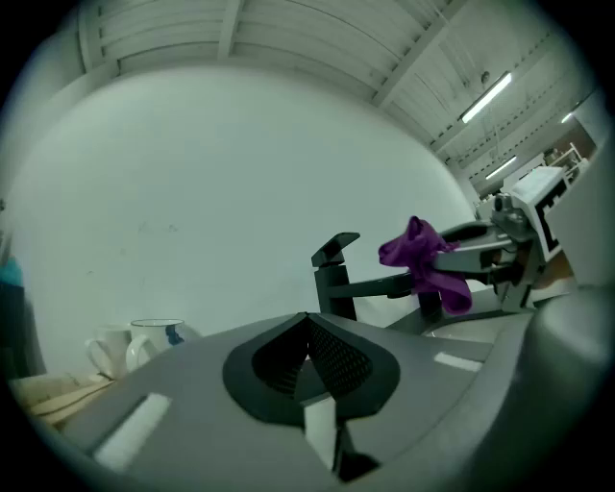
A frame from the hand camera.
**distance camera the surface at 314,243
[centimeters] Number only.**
30.5

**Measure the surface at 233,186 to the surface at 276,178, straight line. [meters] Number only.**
0.104

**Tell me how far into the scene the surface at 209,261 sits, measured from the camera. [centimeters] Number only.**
21.9

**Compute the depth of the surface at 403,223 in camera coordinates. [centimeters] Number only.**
46.7

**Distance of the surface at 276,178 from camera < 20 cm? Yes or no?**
No.

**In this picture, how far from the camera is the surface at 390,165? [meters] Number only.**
0.619

